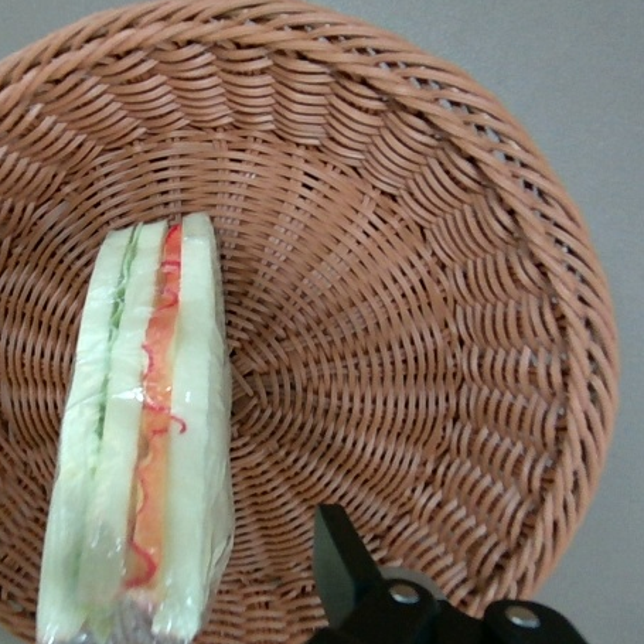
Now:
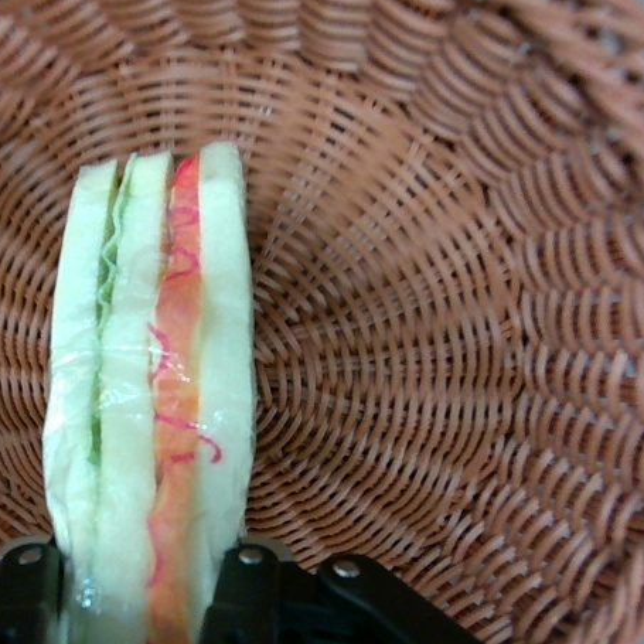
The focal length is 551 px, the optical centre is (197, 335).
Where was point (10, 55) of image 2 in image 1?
[51, 142]
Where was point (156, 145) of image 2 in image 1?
[166, 204]
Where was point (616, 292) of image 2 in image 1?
[518, 303]
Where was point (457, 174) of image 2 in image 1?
[400, 219]
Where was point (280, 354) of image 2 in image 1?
[272, 364]
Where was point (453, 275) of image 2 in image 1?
[402, 295]
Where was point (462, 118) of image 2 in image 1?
[399, 178]
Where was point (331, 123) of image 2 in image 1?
[302, 184]
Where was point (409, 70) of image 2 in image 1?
[358, 145]
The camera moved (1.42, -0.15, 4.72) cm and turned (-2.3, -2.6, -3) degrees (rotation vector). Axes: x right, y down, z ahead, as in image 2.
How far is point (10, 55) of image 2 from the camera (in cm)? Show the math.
Match in image 1: (51, 142)
Lens distortion: small
Without the rotation = (51, 142) rotated by (2.3, 2.6, 3) degrees = (86, 112)
Disparity in x = 86 - 10 = 76 px
Pixels from centre = 86 - 197 = -111 px
Depth = (focal length * move right - pixels from centre * move ahead) / disparity = (551 * 1.42 - (-111) * 4.72) / 76 = (782.42 - (-523.92)) / 76 = 1306.34 / 76 = 17.2 cm
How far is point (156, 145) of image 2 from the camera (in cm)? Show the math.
Match in image 1: (166, 204)
Lens distortion: small
Without the rotation = (166, 204) rotated by (2.3, 2.6, 3) degrees = (198, 180)
Disparity in x = 198 - 156 = 42 px
Pixels from centre = 198 - 197 = 1 px
Depth = (focal length * move right - pixels from centre * move ahead) / disparity = (551 * 1.42 - 1 * 4.72) / 42 = (782.42 - 4.72) / 42 = 777.7 / 42 = 18.5 cm
